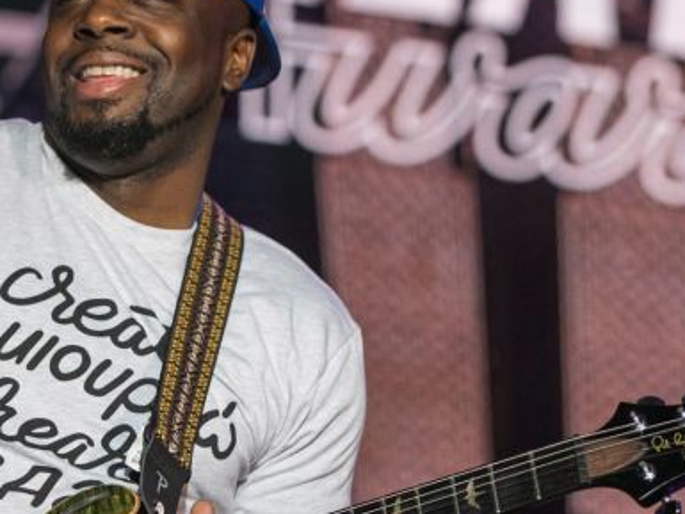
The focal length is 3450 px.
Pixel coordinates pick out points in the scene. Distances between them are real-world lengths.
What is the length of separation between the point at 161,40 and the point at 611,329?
475 cm

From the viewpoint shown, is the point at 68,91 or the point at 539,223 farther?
the point at 539,223

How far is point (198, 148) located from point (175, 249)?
257mm

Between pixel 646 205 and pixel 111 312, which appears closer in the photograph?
pixel 111 312

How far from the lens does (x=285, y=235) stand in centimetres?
1024

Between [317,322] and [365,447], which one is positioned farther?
[365,447]

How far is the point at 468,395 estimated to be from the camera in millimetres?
10328

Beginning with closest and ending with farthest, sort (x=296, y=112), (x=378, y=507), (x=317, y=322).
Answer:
(x=378, y=507) → (x=317, y=322) → (x=296, y=112)

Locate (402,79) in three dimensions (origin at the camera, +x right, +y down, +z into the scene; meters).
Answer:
(0.18, -0.53, 10.27)

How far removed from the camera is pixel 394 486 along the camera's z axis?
1043 centimetres

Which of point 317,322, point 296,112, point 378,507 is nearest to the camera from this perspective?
point 378,507

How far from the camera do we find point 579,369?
10420 mm

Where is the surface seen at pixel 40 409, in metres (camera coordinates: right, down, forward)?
(-0.48, 0.24, 5.42)

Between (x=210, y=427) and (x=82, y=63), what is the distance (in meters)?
0.67

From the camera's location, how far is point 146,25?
5827 millimetres

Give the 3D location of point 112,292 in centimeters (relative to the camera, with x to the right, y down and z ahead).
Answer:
(-38, 6, 569)

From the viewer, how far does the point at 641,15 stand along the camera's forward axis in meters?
10.3

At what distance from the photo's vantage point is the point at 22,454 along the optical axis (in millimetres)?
5391

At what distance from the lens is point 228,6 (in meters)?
6.17

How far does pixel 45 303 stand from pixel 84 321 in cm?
7

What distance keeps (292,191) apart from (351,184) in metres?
0.19

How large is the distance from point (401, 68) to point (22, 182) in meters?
4.53

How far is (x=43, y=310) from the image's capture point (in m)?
5.54
